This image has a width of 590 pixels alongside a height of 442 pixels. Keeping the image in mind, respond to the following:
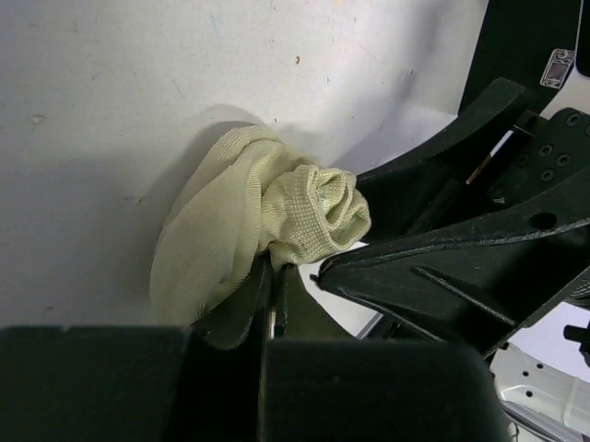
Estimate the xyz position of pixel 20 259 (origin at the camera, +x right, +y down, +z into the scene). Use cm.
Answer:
(-6.2, 0.8, 8.1)

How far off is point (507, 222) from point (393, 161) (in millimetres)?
64

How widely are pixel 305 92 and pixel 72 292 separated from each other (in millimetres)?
107

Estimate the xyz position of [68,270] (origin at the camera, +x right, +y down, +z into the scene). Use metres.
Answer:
(-0.058, 0.012, 0.092)

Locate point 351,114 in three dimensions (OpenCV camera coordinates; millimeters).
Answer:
(29, -55, 183)

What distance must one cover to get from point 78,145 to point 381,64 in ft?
0.510

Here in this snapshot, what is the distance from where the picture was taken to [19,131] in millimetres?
71

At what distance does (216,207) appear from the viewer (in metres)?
0.109

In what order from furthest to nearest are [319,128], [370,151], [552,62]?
[552,62]
[370,151]
[319,128]

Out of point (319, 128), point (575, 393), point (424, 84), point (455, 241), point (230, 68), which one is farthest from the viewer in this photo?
point (575, 393)

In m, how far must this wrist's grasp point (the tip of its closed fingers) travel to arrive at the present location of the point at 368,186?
0.060

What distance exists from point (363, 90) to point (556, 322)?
27.96 inches

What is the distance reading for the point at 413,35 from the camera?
20.5cm

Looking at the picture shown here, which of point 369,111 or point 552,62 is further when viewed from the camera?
point 552,62

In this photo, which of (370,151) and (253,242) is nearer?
(253,242)

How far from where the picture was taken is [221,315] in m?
0.086

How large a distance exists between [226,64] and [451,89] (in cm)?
26.9

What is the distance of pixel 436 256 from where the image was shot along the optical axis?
0.134 m

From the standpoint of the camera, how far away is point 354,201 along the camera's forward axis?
13.5cm

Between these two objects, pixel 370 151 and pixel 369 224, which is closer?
pixel 369 224

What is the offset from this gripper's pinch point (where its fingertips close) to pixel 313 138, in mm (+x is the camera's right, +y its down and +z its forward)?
(15, -56, 13)

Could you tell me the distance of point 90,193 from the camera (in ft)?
0.291

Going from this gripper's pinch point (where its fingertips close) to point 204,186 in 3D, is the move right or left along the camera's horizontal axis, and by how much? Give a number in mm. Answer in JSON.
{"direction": "left", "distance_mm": 22}

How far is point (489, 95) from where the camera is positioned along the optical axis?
17.6 centimetres

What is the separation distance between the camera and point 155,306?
11.1cm

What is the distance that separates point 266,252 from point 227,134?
0.047 m

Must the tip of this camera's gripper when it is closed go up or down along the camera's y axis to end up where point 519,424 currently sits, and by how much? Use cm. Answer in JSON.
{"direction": "down", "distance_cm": 37.4}
